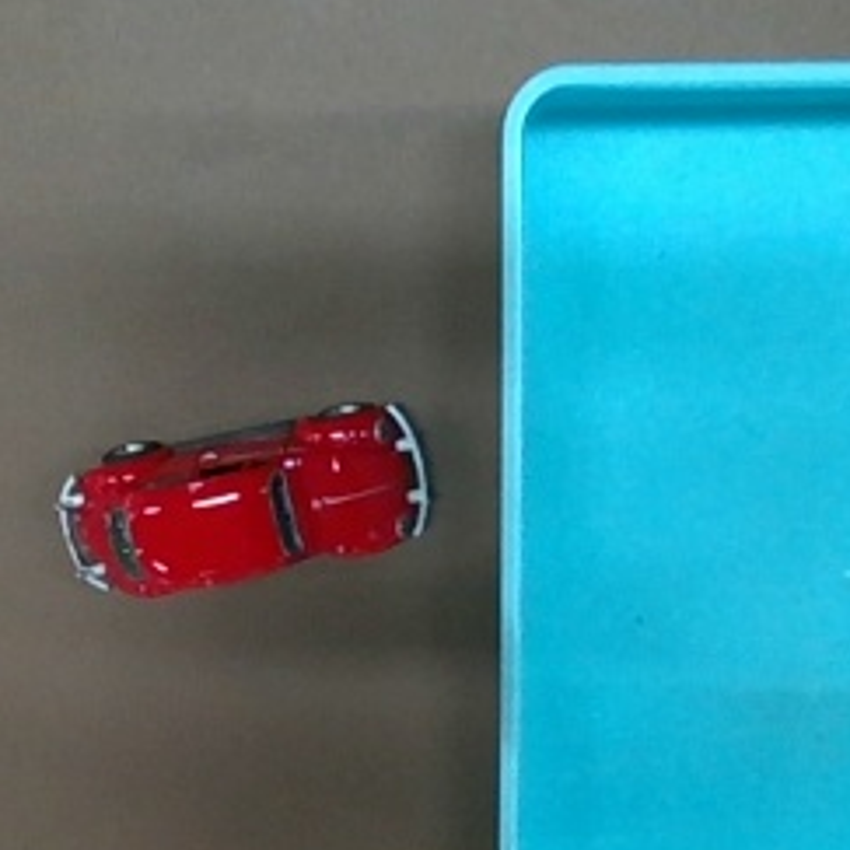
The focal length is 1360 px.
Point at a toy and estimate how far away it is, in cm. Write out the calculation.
Pixel: (253, 501)
Edge pixels: (65, 536), (423, 471)
Apparent size = √((423 − 65)² + (536 − 471)²) = 364 px
Real size ≈ 11.6 cm
Depth = focal length × real size / apparent size = 1360 × 11.6 / 364 = 43.3 cm
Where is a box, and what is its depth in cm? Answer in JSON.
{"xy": [837, 571], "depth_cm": 44.4}
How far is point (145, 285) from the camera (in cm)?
41.8
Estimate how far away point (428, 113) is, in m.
0.40
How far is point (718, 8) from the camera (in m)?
0.39
